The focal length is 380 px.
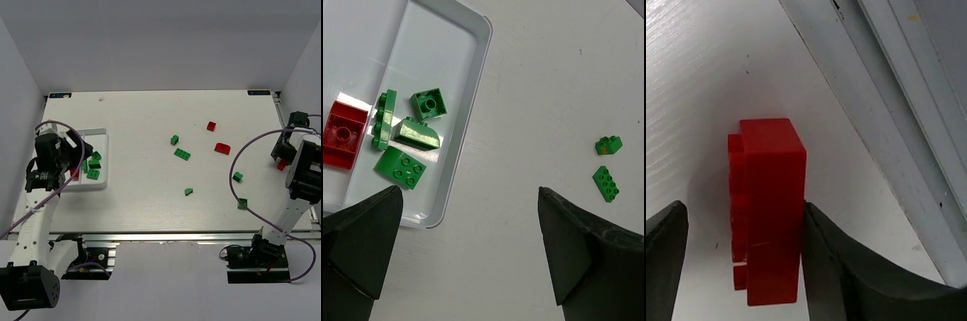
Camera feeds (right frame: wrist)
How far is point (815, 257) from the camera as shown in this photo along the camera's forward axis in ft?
0.36

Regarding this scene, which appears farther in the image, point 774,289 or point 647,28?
point 774,289

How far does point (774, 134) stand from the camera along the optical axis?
0.13m

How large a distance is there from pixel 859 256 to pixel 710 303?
0.365ft

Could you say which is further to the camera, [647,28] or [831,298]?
[647,28]

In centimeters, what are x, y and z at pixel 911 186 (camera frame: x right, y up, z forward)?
(4.7, -1.2, 17.9)

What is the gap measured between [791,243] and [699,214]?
0.04m

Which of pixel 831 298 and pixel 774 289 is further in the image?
pixel 774 289

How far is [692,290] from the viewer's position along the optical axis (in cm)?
17.1

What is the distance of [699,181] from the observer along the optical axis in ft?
0.49

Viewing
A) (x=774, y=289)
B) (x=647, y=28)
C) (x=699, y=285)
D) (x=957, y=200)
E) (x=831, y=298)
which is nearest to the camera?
(x=831, y=298)

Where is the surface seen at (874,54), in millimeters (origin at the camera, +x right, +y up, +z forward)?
(25, 40, 151)

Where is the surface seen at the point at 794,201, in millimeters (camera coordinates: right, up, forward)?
(-4, -14, 127)

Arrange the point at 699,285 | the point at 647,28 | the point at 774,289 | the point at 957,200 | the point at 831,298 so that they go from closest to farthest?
the point at 831,298
the point at 647,28
the point at 774,289
the point at 699,285
the point at 957,200

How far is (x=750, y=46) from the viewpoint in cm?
13.2

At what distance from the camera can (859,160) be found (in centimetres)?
16.2

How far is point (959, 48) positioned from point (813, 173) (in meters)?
0.08

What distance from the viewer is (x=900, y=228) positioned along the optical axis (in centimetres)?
18.2

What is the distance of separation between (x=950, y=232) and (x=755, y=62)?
13.3 centimetres

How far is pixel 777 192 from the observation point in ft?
0.41

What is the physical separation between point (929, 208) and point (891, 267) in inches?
4.18

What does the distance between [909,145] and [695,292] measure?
0.386 feet

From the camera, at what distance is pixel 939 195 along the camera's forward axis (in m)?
0.19
